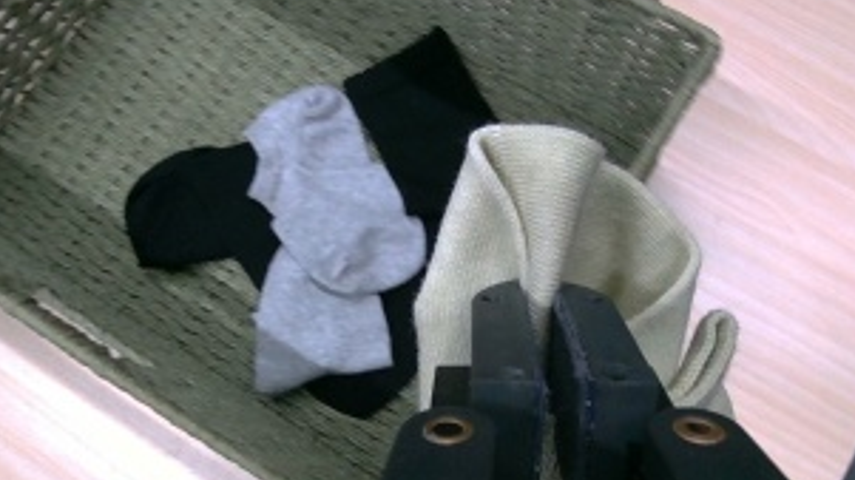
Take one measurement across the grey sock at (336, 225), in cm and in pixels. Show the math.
Real span ≈ 17.6 cm
Edge pixels: (332, 85), (342, 372)
Span in pixels = √((342 − 332)² + (372 − 85)²) = 287 px
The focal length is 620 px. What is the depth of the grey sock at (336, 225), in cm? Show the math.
Distance = focal length × real span / span in pixels = 620 × 17.6 / 287 = 38.0 cm
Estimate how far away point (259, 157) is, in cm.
36.0
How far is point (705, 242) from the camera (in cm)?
36.7
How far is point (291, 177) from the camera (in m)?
0.362
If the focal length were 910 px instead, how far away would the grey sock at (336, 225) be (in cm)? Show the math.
Distance = focal length × real span / span in pixels = 910 × 17.6 / 287 = 55.8 cm
